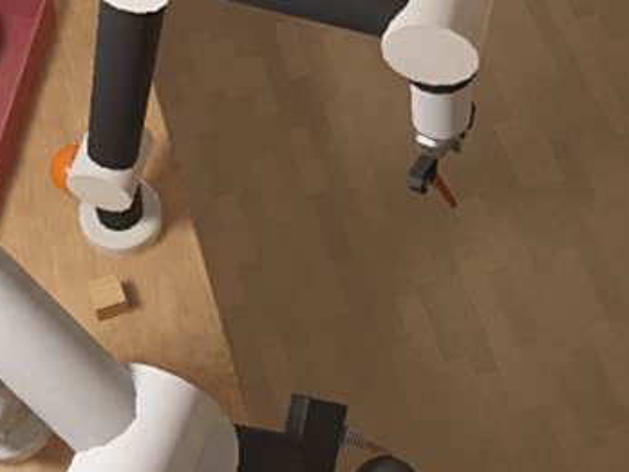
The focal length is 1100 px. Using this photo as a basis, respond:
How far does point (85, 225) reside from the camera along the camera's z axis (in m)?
1.440

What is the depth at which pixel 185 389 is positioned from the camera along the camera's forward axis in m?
0.906

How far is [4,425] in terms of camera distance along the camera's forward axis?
120.2 cm

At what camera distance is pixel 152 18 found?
3.341ft

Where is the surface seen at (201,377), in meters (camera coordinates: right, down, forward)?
(-0.143, 0.177, 1.399)

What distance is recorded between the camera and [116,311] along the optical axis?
4.636ft

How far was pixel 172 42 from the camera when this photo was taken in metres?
2.497

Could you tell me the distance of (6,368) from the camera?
0.859 meters

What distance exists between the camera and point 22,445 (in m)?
1.308

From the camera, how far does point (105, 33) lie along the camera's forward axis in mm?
1042
